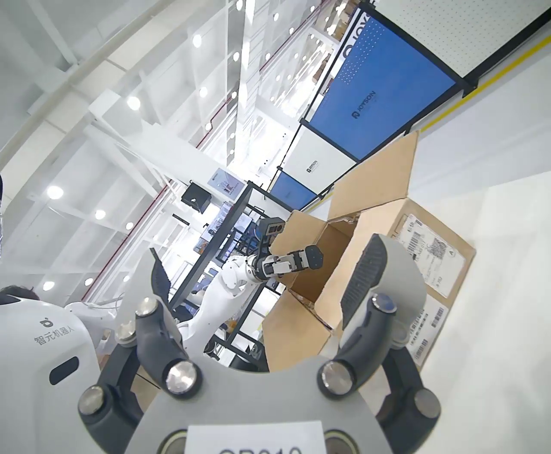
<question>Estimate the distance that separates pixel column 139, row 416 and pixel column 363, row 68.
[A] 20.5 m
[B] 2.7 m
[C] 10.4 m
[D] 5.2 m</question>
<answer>[B] 2.7 m</answer>
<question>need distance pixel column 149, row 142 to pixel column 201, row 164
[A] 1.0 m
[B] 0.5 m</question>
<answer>[A] 1.0 m</answer>
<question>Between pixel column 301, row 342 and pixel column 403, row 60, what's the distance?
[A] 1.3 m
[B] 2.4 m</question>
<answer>[B] 2.4 m</answer>
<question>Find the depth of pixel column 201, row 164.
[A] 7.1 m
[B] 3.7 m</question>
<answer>[B] 3.7 m</answer>
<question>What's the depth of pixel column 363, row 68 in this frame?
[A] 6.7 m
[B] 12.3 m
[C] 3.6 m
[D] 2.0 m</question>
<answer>[D] 2.0 m</answer>
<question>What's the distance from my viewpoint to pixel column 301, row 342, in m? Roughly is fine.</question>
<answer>0.3 m.</answer>
